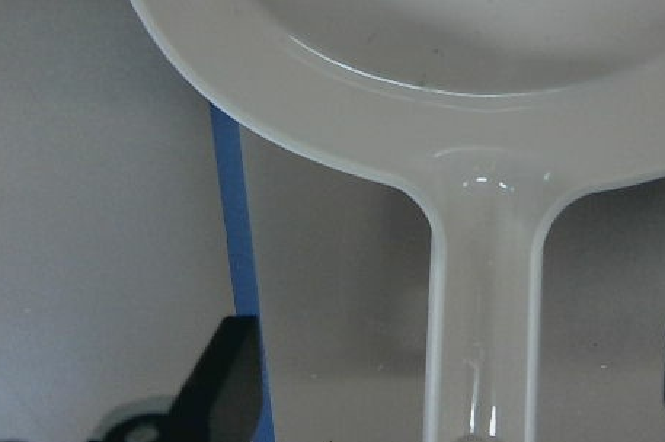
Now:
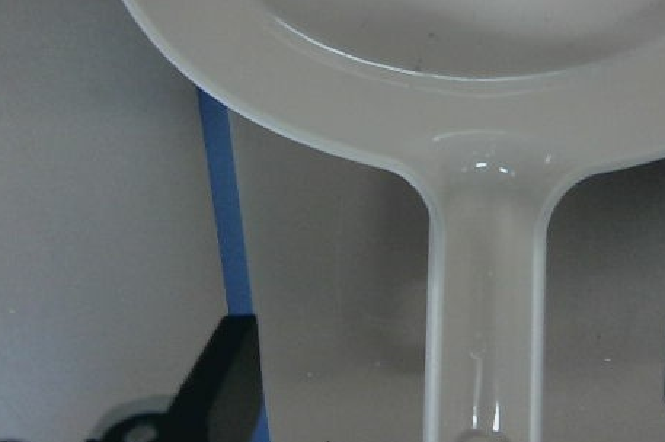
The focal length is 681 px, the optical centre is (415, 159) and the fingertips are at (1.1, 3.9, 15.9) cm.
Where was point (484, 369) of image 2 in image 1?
[482, 377]
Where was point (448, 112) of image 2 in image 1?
[451, 128]
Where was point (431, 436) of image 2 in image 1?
[430, 440]
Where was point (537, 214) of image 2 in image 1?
[535, 229]
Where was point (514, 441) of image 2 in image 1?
out of view
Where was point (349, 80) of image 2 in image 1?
[356, 95]
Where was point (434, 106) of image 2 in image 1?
[437, 122]
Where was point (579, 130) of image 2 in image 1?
[578, 147]
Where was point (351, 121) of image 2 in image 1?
[357, 136]
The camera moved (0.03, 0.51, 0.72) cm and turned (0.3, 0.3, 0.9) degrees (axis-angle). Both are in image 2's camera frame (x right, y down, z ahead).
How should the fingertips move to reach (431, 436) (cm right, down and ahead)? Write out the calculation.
In image 1: (430, 440)
Lens distortion: small
Corrected for the turn = (430, 440) rotated by (-0.3, -0.3, -0.9) degrees = (431, 444)
Shift in y = 444 - 436 = 8 px, too small to triangulate
Depth ~ 20.0 cm
Right of the camera = (x - centre x) * depth / focal length = (431 - 415) * 20.0 / 681 = 0.5 cm
Down from the camera = (y - centre y) * depth / focal length = (436 - 159) * 20.0 / 681 = 8.1 cm
Offset = (right, down, depth) - fingertips = (0.5, 8.1, 20.0) - (1.1, 3.9, 15.9) = (-0.6, 4.2, 4.1) cm
Between the fingers? no
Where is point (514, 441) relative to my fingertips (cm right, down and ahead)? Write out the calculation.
In image 1: out of view, so can't triangulate
Depth ~ 19.9 cm
Right of the camera = (x - centre x) * depth / focal length = (514 - 415) * 19.9 / 681 = 2.9 cm
Down from the camera = (y - centre y) * depth / focal length = (441 - 159) * 19.9 / 681 = 8.2 cm
Offset = (right, down, depth) - fingertips = (2.9, 8.2, 19.9) - (1.1, 3.9, 15.9) = (1.8, 4.3, 4.0) cm
Between the fingers? no
